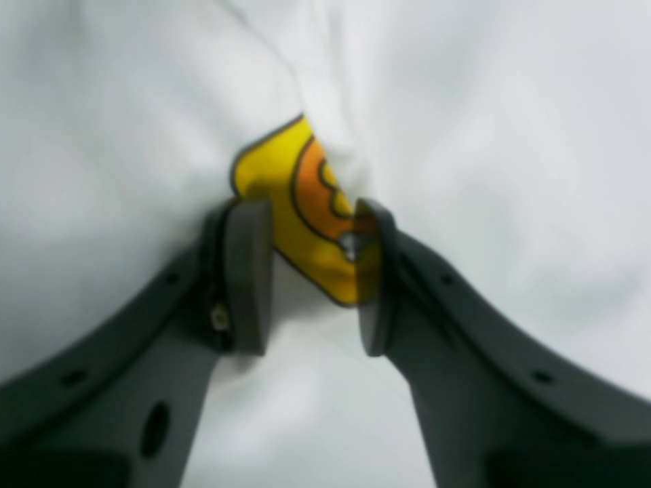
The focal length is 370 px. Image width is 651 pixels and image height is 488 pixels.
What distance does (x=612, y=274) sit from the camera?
5.62 inches

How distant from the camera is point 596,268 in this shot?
14.3 centimetres

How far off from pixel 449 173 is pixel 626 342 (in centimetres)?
9.0

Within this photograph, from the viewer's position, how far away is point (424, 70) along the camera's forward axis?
0.476 ft

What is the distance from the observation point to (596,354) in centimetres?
14.0

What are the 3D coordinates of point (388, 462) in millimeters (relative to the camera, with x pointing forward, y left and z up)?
(141, -24, -83)

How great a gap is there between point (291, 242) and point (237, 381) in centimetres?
5.8

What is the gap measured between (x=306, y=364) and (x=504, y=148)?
0.114 metres

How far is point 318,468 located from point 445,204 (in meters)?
0.113

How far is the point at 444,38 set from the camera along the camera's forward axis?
14.6 cm

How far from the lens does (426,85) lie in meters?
0.145

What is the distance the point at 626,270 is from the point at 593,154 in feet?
0.149

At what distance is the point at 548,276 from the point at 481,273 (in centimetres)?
2.5

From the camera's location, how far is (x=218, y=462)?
0.143 metres

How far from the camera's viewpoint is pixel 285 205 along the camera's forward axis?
14.0cm

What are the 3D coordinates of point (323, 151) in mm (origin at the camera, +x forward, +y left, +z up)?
(141, 1, 35)

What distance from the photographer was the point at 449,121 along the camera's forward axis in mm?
145

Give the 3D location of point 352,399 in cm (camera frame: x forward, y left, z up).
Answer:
(14.3, -1.0, -6.0)
